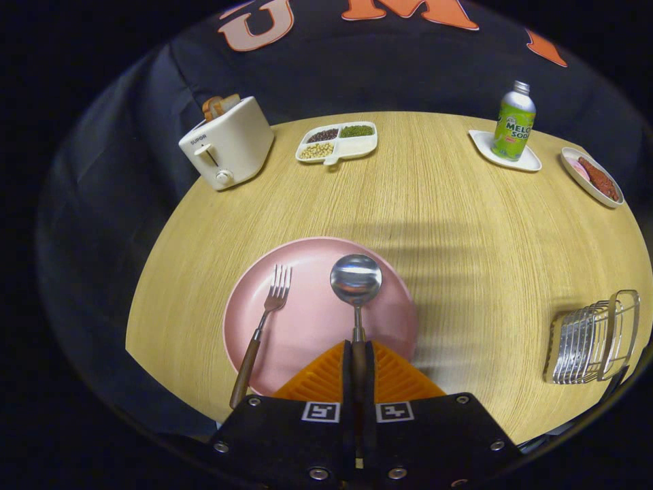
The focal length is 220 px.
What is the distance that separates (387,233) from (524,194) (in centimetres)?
23.8

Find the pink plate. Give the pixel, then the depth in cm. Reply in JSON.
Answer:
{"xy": [313, 320], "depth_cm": 22.7}

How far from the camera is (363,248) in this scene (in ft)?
0.767

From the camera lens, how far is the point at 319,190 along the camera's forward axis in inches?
13.94

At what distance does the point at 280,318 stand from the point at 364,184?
0.251 metres

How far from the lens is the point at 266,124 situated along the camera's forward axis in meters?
0.471

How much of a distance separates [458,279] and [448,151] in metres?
0.288

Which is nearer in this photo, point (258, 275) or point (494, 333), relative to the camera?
point (494, 333)

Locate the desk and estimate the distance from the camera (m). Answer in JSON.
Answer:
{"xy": [462, 224], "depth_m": 0.240}

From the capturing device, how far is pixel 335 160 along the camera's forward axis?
359 mm

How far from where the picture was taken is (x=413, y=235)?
25.4 cm

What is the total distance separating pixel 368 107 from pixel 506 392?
79.7 cm

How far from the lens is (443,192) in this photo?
0.279 metres

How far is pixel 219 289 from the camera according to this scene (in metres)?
0.295

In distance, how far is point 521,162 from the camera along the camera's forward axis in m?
0.265

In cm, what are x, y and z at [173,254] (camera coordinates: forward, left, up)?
(38.3, 31.9, -1.7)

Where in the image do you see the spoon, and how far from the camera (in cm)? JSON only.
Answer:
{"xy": [356, 286], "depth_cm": 16.4}

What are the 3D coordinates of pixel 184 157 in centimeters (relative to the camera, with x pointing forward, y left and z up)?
(71.9, 60.7, 41.6)

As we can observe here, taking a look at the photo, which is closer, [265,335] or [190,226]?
[265,335]

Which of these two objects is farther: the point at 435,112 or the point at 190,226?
the point at 435,112
